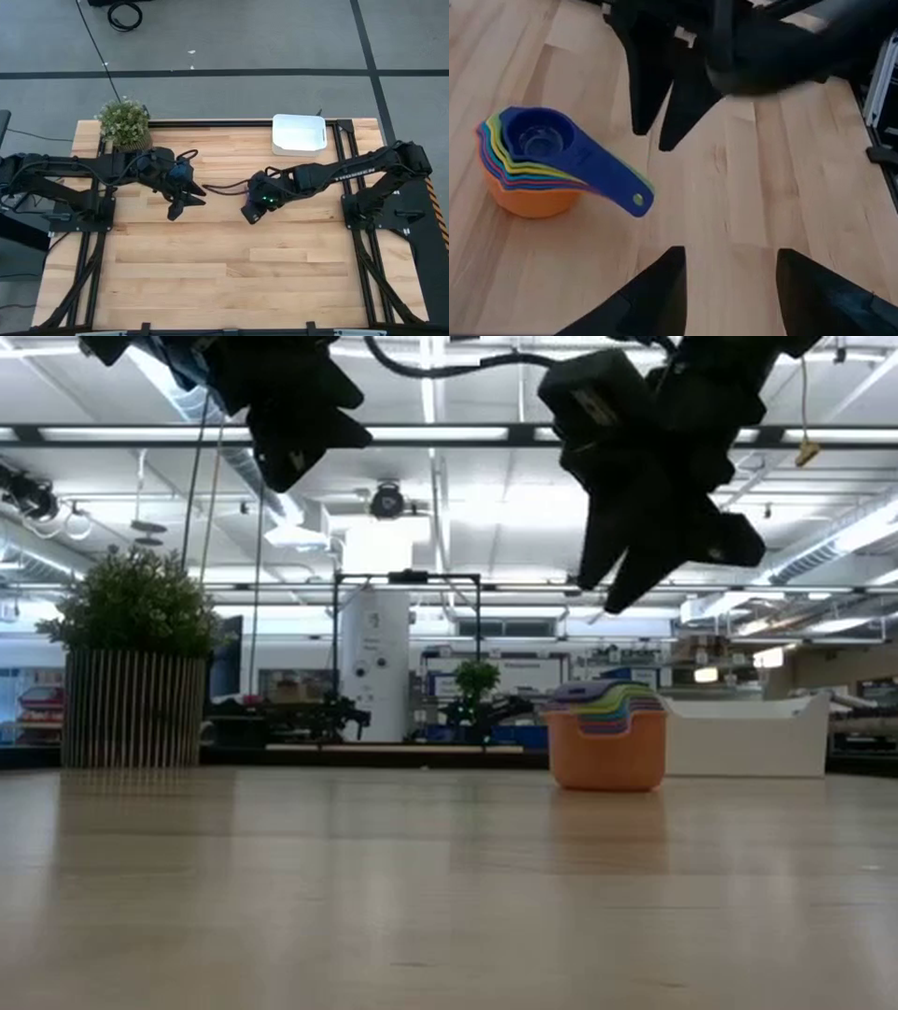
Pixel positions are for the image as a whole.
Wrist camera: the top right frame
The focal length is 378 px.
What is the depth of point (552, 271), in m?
0.311
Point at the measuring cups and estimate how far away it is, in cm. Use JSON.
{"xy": [534, 165], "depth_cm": 28.2}
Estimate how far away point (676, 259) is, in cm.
9.5
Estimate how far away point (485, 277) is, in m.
0.292
